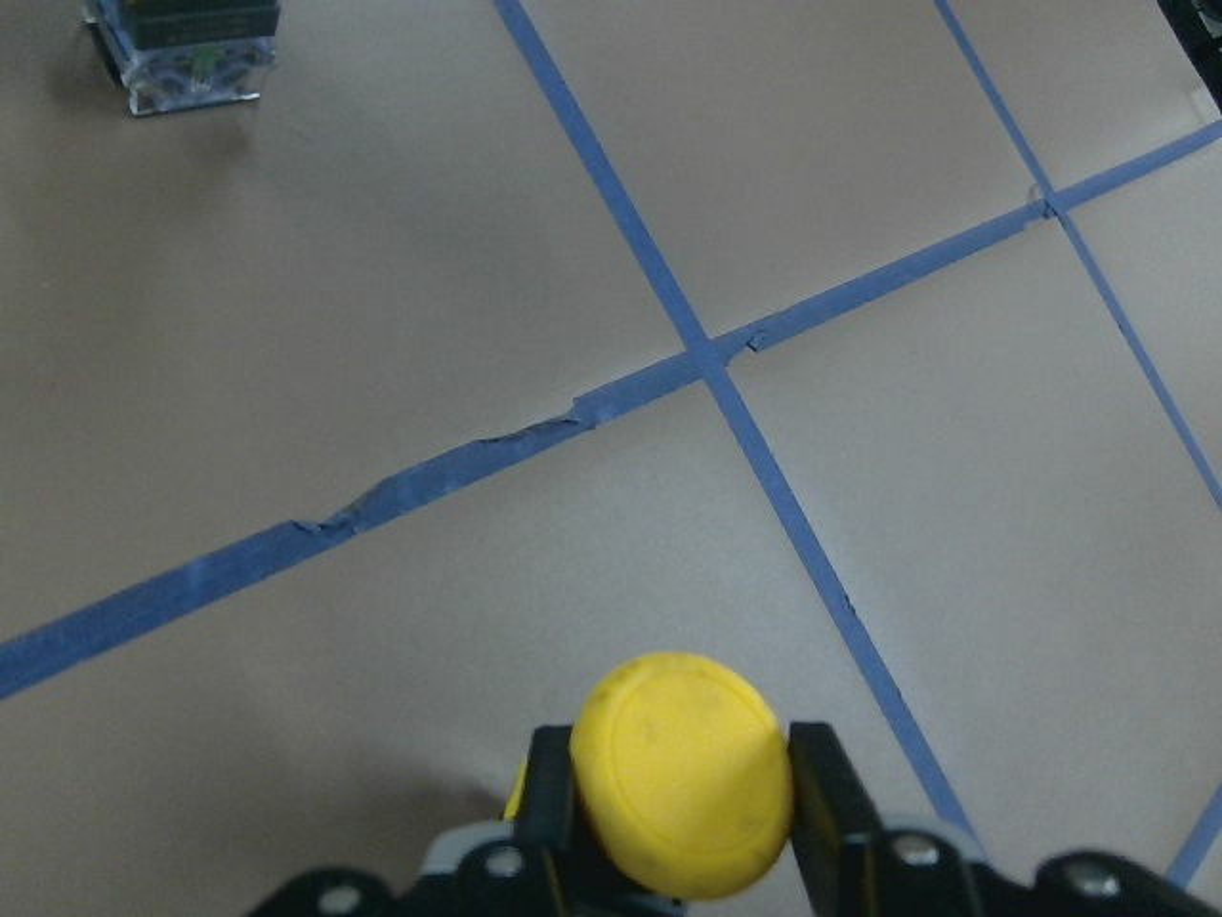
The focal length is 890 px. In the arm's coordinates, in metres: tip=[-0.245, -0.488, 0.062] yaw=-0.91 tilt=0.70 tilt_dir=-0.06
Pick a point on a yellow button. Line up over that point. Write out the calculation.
Yellow button: at (682, 774)
Spot straight below the gripper: (680, 778)
Error right in the picture ~ -0.010 m
Error up in the picture ~ 0.000 m
Picture right, in the arm's axes = (cos(yaw), sin(yaw)) = (cos(-0.91), sin(-0.91)) = (0.614, -0.790)
Picture up, in the arm's axes = (-sin(yaw), cos(yaw)) = (0.790, 0.614)
Move = error right * picture right + error up * picture up = -0.010 * (0.614, -0.790) + 0.000 * (0.790, 0.614) = (-0.006, 0.008) m
Target = tip + move = (-0.245, -0.488) + (-0.006, 0.008) = (-0.251, -0.480) m
Length of the move = sqrt((-0.006)**2 + 0.008**2) = 0.010 m
Lined up before moving (within 0.02 m)? 0.010 < 0.02, so yes
